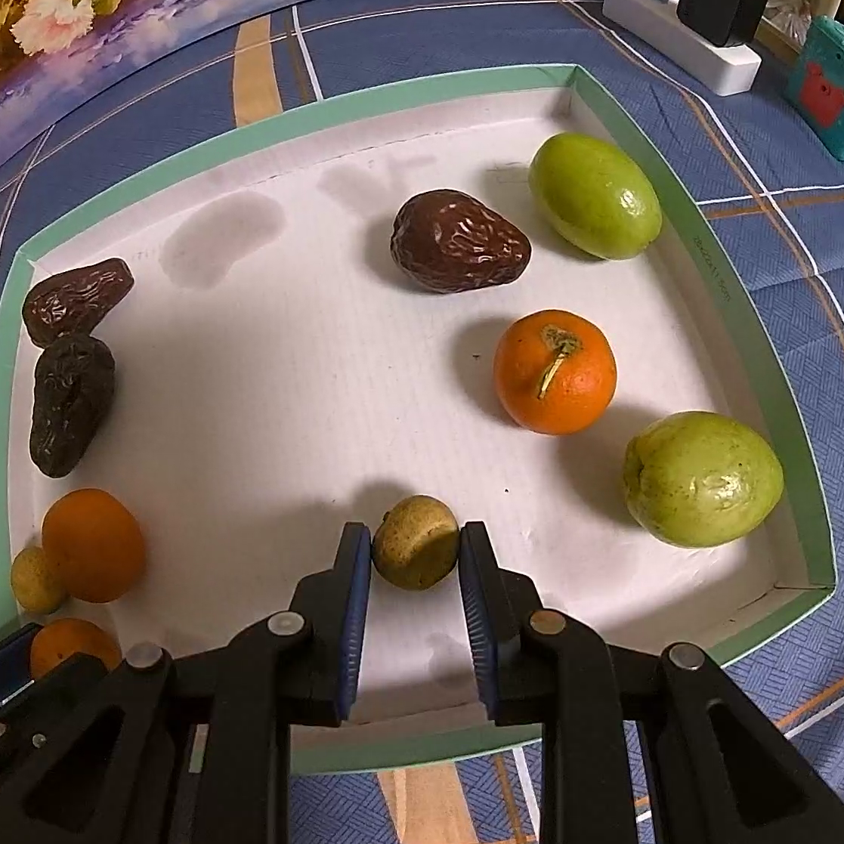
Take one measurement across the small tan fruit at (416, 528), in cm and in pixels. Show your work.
True size ≈ 2.5 cm
Edges: (409, 590), (421, 494)
Size in pixels = √((421 − 409)² + (590 − 494)²) = 97 px
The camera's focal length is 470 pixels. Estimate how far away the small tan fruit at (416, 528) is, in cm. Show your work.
Distance from the camera = focal length × true size / size in pixels = 470 × 2.5 / 97 = 12.1 cm
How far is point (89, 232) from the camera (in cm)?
17.7
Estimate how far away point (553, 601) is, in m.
0.13
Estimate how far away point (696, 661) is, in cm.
6.1
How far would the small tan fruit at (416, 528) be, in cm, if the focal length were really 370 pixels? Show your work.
Distance from the camera = focal length × true size / size in pixels = 370 × 2.5 / 97 = 9.5 cm
